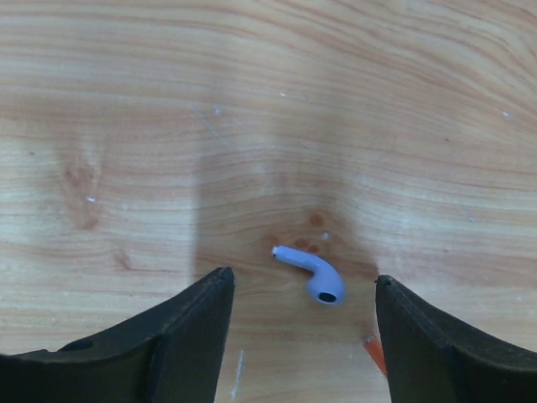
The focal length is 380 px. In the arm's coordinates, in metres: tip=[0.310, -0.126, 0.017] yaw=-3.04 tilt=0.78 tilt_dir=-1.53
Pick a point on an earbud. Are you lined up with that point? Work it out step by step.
Earbud: pixel (326, 286)
Going straight down, the gripper lands at: (300, 279)
Offset right in the picture ~ 0.010 m
Offset up in the picture ~ -0.002 m
Picture right, in the arm's axes = (cos(yaw), sin(yaw)) = (cos(-3.04), sin(-3.04)) = (-0.995, -0.101)
Picture up, in the arm's axes = (-sin(yaw), cos(yaw)) = (0.101, -0.995)
Move = offset right * picture right + offset up * picture up = 0.010 * (-0.995, -0.101) + (-0.002) * (0.101, -0.995) = (-0.010, 0.001) m
New position = tip + move = (0.310, -0.126) + (-0.010, 0.001) = (0.300, -0.125) m
Distance to move = sqrt((-0.010)**2 + 0.001**2) = 0.010 m
Lined up (within 0.02 m)? 0.010 < 0.02, so yes
